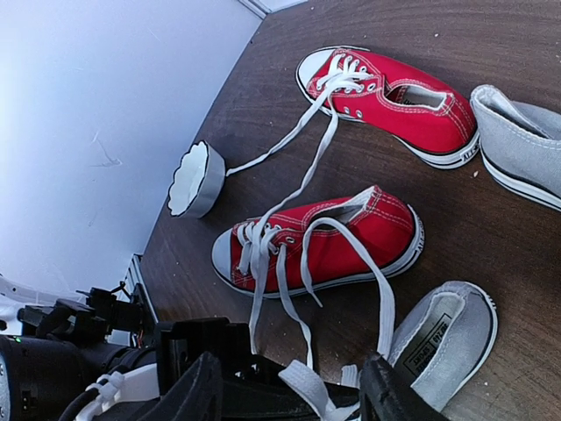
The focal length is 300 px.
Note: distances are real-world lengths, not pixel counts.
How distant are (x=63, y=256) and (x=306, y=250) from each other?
67.4 cm

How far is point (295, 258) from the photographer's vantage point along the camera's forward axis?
269 millimetres

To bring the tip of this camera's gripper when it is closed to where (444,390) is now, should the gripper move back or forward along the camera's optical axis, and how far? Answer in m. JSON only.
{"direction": "forward", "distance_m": 0.043}

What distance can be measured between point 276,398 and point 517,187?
201 millimetres

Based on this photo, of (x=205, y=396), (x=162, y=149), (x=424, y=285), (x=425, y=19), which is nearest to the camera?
(x=205, y=396)

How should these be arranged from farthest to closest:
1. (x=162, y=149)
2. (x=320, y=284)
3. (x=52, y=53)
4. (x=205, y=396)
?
(x=162, y=149) > (x=52, y=53) > (x=320, y=284) > (x=205, y=396)

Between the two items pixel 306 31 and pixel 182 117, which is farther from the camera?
pixel 182 117

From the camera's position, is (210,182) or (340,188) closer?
(340,188)

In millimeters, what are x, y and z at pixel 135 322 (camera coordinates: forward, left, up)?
(514, 299, -228)

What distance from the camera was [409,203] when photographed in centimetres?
24.3

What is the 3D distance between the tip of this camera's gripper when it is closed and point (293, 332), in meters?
0.206

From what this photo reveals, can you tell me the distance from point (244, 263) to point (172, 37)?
57.9cm

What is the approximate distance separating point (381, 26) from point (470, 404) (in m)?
0.424

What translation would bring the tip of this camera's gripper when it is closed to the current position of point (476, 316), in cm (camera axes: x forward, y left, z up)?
(4.4, -10.6, -0.6)

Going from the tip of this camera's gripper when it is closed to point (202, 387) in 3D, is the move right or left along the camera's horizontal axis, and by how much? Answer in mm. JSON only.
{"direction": "left", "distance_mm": 26}

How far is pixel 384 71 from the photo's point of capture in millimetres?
246

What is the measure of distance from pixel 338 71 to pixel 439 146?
6.08 inches

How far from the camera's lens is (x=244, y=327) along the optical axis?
189 millimetres

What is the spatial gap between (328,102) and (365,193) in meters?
0.151

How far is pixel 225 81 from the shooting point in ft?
2.117

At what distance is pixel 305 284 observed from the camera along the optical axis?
0.807ft

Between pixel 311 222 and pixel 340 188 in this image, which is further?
pixel 340 188

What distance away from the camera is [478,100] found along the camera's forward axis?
147 mm

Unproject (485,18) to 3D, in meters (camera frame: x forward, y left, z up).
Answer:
(0.224, -0.216, 0.204)

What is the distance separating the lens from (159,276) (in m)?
0.554

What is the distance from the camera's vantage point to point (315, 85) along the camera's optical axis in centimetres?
31.7

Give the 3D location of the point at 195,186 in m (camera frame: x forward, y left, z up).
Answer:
(0.492, 0.152, 0.037)
